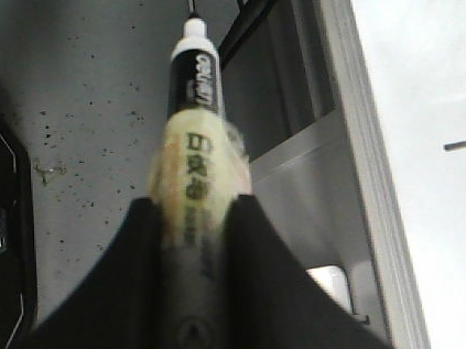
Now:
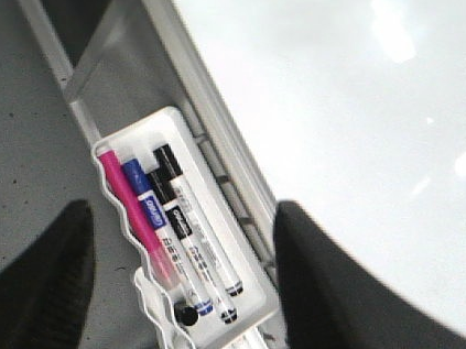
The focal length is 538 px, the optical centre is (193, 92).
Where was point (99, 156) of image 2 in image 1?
hidden
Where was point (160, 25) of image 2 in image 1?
[368, 195]
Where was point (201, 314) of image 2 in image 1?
out of view
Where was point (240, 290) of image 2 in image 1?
out of view
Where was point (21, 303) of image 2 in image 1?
on the gripper
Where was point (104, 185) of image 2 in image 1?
hidden
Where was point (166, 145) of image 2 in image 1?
hidden
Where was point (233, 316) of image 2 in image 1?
out of view
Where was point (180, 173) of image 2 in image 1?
hidden
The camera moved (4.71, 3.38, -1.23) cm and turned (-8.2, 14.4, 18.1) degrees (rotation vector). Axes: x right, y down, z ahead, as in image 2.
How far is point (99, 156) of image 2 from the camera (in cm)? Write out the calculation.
Match in image 1: hidden, so can't triangulate
Depth ≈ 45.1 cm
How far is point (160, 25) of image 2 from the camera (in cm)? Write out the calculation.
Match in image 1: (368, 195)
Lens distortion: small
With the camera's turn undone = (368, 195) rotated by (8.2, -14.4, -18.1) degrees = (238, 79)
Disparity in x = 238 - 160 = 78 px
Pixels from centre = 238 - 193 = 45 px
Depth = (focal length × move right - pixels from centre × move ahead) / disparity = (538 × 4.71 - 45 × (-1.23)) / 78 = (2533.98 - (-55.35)) / 78 = 2589.33 / 78 = 33.2 cm
